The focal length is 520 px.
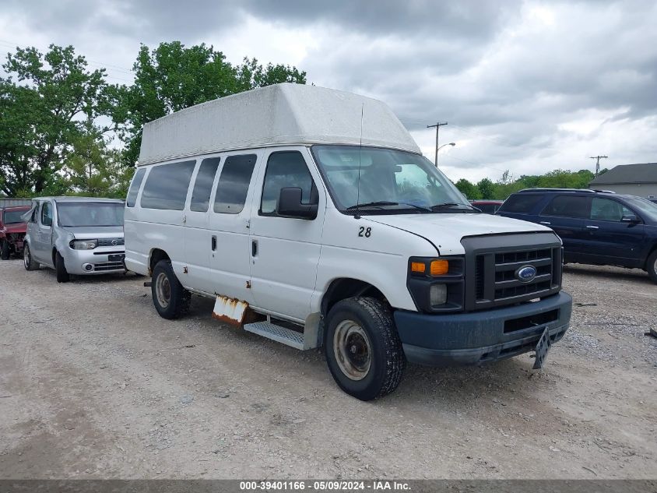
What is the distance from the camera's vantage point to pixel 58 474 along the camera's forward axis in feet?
10.6

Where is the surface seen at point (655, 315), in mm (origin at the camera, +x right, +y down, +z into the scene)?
(4587, 960, 7219)

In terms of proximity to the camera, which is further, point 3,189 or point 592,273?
point 3,189

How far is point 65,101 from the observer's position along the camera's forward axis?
38.8 m

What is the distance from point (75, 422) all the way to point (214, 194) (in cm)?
284

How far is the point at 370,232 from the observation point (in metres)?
4.09

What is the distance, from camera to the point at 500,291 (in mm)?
4019

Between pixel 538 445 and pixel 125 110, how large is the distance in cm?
3429

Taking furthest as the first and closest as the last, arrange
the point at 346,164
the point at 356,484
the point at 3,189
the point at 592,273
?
1. the point at 3,189
2. the point at 592,273
3. the point at 346,164
4. the point at 356,484

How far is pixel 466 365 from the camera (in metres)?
3.84

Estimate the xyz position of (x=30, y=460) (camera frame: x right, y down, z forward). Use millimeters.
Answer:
(-1962, 1411, 3398)

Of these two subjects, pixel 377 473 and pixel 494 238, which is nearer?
pixel 377 473

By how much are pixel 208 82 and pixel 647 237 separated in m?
24.3

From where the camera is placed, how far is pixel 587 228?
1062 cm

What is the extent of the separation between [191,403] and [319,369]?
1.34 m

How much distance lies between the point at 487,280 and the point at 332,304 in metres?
1.48

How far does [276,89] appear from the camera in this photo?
5149 millimetres

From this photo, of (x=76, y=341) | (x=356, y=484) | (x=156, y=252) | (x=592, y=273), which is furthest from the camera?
(x=592, y=273)

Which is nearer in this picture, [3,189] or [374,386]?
[374,386]

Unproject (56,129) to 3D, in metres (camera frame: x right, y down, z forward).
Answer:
(-20.52, -8.81, 38.89)

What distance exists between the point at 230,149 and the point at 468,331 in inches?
135

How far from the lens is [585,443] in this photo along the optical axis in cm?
360

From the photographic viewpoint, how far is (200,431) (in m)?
3.79
